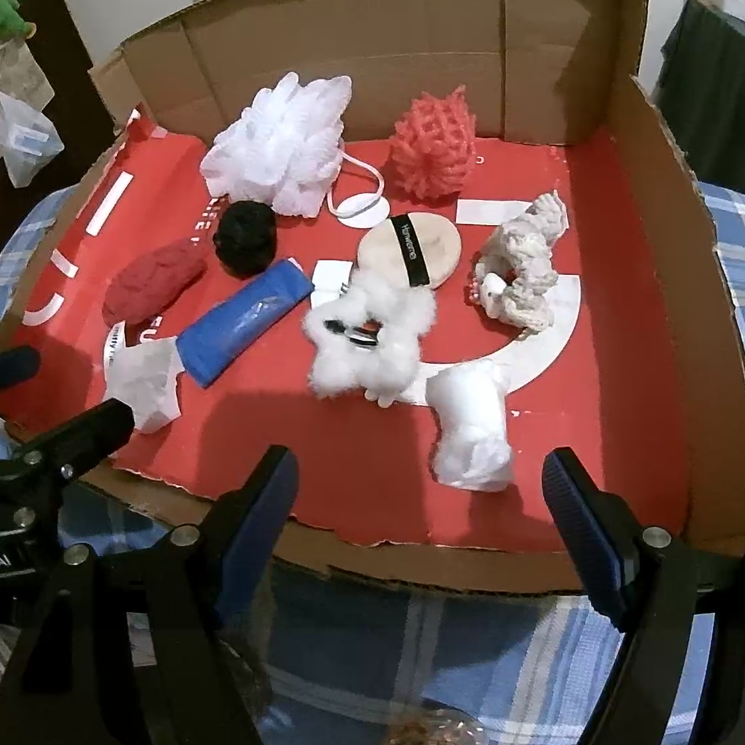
1. After a horizontal flip of the picture, would the round puff sit further to the left or right than the cream scrunchie? Return JSON.
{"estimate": "right"}
2. If a push sent the round puff sliding toward the cream scrunchie, which direction would it head from the camera's viewpoint, right or left? Return JSON.
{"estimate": "right"}
3. Which is nearer to bumping into the bottom border of the picture: the cream scrunchie or the white wad? Return JSON.
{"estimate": "the white wad"}
4. If the photo were read like a map with north at the top, which of the white wad or the cream scrunchie would be further south? Return JSON.
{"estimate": "the white wad"}
